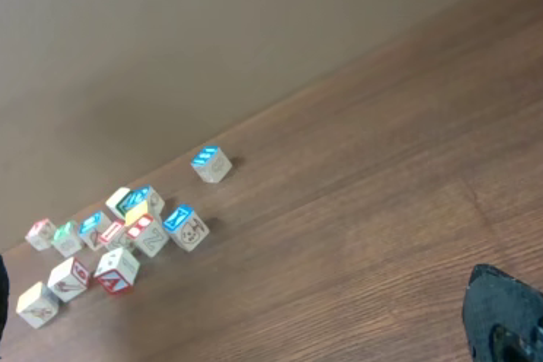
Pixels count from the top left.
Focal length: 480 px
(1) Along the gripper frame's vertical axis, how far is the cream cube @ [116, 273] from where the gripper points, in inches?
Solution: down 10.5 in
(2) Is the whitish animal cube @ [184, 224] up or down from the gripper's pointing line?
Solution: down
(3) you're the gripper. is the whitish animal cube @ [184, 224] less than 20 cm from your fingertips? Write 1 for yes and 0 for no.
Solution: 0
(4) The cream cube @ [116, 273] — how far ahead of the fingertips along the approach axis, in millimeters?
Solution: around 285 mm
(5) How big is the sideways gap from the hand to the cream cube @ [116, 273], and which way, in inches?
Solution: left 4.7 in
